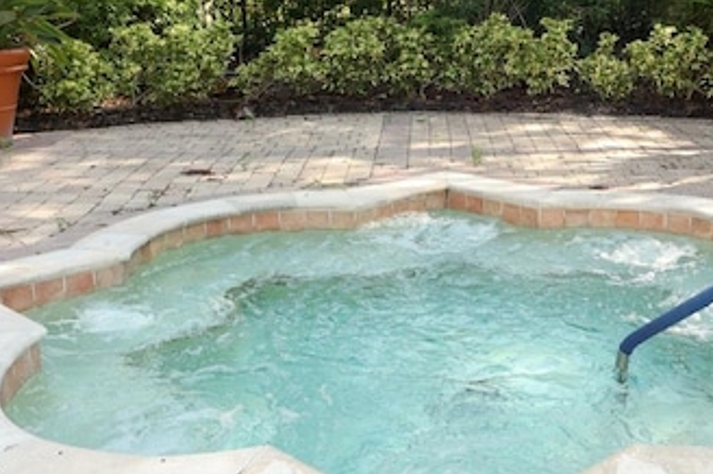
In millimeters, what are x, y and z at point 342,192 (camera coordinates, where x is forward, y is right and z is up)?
(5496, -71, 245)

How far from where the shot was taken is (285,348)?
414 centimetres

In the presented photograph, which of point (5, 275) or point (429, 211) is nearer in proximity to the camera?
point (5, 275)

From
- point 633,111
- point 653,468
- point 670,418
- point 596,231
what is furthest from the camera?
point 633,111

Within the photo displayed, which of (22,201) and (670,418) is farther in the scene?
(22,201)

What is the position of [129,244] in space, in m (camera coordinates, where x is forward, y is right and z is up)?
(4.74, -1.05, -0.04)

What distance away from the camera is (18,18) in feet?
23.4

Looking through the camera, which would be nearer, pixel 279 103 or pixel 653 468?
pixel 653 468

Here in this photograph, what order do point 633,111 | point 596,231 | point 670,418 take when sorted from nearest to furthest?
point 670,418 → point 596,231 → point 633,111

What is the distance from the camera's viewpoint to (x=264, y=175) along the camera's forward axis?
242 inches

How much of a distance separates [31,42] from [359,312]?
14.3 feet

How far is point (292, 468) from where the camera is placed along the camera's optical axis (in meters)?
2.54

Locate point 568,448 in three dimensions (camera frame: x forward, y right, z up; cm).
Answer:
(318, 71, -71)

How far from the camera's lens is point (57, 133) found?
7756mm

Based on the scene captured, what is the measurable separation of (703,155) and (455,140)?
1788 mm

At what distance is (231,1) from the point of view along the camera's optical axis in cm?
998

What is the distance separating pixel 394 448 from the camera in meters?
3.25

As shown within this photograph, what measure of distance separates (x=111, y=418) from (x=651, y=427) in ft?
6.11

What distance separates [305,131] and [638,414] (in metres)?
4.70

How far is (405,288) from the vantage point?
472 cm

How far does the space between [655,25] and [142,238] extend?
5.52 metres

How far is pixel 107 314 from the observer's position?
14.2ft

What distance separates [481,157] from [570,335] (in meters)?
2.51
